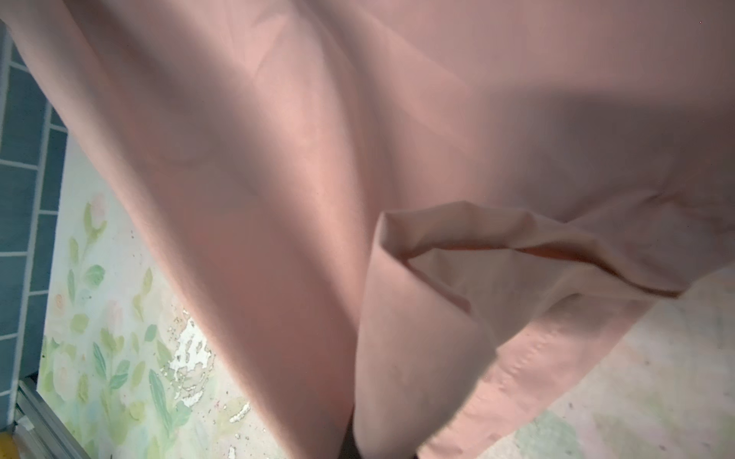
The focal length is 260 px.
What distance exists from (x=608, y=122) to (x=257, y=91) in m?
0.22

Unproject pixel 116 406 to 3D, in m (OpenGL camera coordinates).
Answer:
(-0.317, -0.196, -0.319)

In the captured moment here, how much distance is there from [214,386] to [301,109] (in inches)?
9.99

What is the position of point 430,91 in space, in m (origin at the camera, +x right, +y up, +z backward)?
(0.037, 0.086, -0.163)

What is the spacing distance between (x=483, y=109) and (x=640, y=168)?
8.1 cm

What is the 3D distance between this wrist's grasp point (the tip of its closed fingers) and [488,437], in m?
0.11

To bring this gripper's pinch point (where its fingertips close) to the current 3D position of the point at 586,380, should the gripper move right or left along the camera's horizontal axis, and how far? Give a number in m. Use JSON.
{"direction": "right", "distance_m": 0.115}

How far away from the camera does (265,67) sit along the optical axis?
18.8 cm

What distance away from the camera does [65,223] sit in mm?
384

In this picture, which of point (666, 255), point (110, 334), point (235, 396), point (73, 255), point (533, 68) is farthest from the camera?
point (73, 255)

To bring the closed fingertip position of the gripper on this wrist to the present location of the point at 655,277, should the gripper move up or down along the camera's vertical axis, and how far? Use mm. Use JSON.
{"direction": "up", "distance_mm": 33}

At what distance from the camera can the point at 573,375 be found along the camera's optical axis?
0.14 m

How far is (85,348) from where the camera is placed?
353 mm

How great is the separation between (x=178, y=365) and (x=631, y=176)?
396 mm

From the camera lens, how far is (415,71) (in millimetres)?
166

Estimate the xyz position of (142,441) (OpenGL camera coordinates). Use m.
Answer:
(-0.264, -0.221, -0.296)

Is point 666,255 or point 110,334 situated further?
point 110,334

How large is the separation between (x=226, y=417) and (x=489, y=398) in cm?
23.7

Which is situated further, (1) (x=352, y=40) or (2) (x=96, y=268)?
(2) (x=96, y=268)

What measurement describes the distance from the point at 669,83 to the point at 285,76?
215mm

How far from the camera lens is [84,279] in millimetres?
357

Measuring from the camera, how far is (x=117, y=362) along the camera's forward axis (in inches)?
12.61

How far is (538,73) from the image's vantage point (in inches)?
5.67

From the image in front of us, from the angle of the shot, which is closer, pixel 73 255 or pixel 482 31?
pixel 482 31

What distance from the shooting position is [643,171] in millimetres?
126

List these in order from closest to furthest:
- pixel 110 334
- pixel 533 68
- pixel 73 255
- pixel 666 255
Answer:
1. pixel 666 255
2. pixel 533 68
3. pixel 110 334
4. pixel 73 255

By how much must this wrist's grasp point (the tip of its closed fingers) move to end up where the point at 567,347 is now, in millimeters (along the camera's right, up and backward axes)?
(106, -5, -44)
